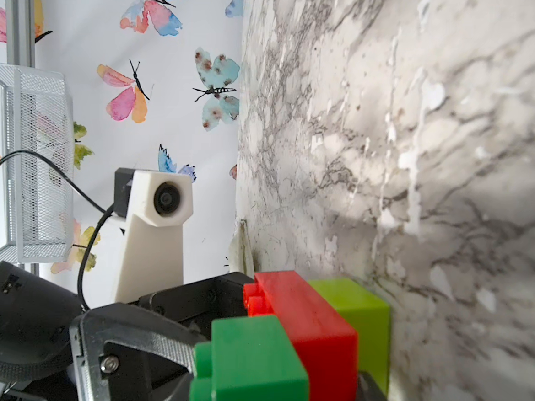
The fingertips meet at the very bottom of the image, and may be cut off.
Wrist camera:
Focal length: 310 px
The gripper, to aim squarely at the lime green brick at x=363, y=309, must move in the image up.
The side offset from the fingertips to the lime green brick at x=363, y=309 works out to 30 mm right.
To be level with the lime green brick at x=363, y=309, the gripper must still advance 14 mm.
